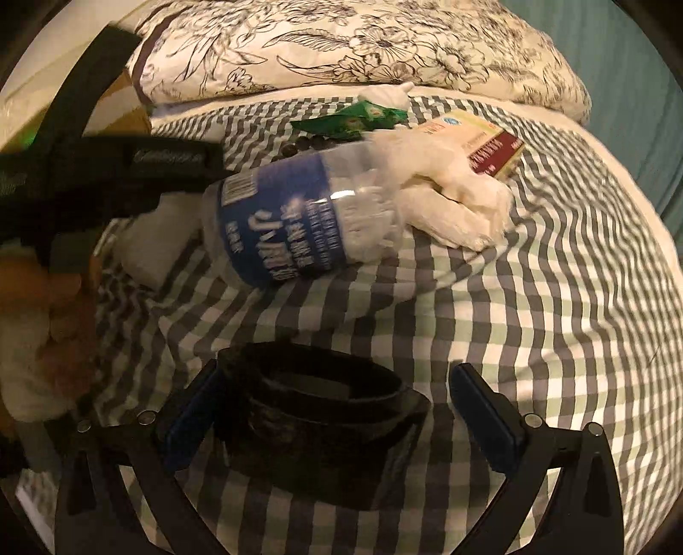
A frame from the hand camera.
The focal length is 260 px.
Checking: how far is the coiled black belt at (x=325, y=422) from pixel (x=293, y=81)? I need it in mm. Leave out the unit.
453

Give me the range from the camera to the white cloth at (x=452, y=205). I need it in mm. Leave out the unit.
122

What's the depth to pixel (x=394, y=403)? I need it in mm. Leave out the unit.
83

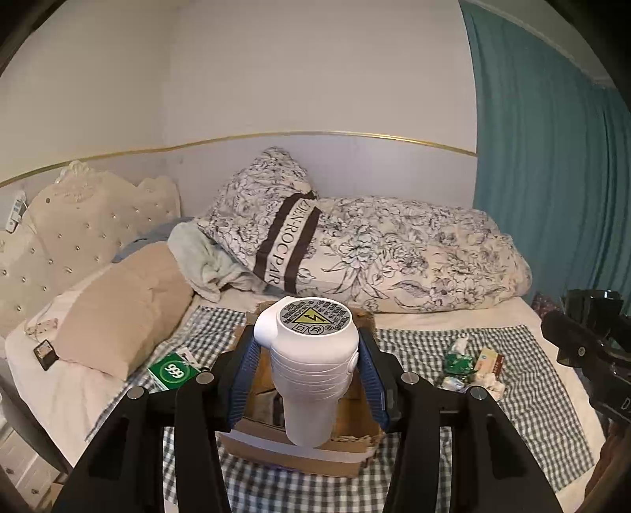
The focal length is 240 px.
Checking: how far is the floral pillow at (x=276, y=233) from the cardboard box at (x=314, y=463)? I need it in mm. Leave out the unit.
586

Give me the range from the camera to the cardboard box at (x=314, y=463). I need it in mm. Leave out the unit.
247

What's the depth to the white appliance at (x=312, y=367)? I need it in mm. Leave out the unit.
92

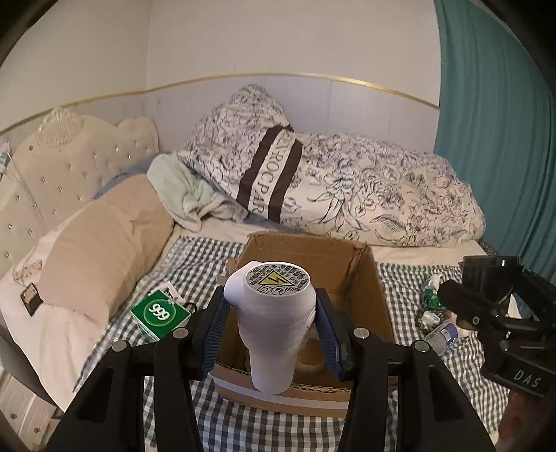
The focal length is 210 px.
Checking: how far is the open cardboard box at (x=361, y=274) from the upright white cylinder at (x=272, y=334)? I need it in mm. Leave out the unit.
328

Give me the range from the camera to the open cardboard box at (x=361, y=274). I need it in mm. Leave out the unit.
374

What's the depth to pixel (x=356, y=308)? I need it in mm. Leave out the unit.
379

